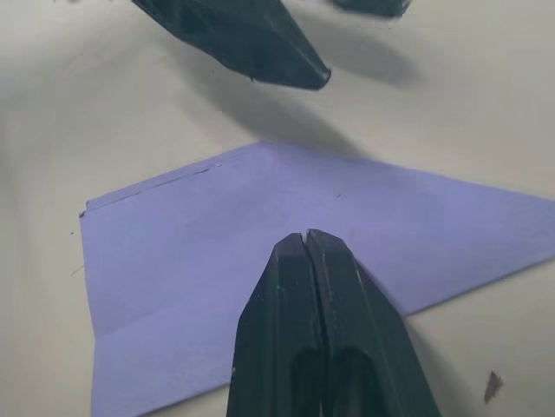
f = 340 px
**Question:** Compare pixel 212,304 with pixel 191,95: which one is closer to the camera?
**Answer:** Pixel 212,304.

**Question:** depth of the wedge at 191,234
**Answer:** Approx. 11.0 cm.

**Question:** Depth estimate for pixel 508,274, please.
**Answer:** Approx. 8.6 cm.

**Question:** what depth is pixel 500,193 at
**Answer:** Approx. 9.9 cm.

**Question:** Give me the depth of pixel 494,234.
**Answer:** Approx. 9.2 cm.

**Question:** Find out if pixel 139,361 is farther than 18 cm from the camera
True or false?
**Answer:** False.

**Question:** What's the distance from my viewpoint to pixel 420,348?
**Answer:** Approx. 8.2 cm.

